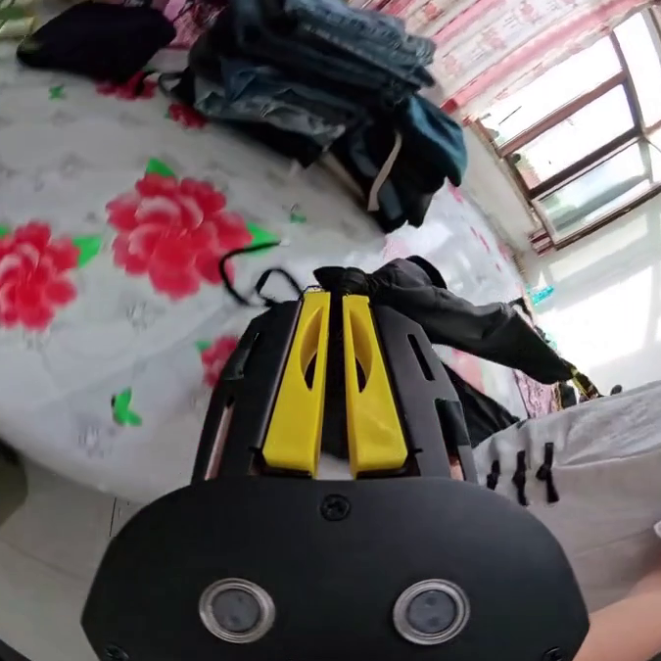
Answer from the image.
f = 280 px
Of the surface at <432, 121> and the surface at <144, 117>, which sits deeper in the scene?
the surface at <432, 121>
Need the farther of the surface at <561, 193> and the surface at <158, 173> from the camera.
the surface at <561, 193>
How far off is the surface at <278, 260> from whoever took this picture?
approx. 52.5 centimeters
In terms of distance from the camera, does the surface at <548, 105> exceed the surface at <221, 231>? True or false?
true
How far would I have to move to get from the surface at <278, 260> to the surface at <548, 105> in a straight line?
approx. 326.0 centimeters
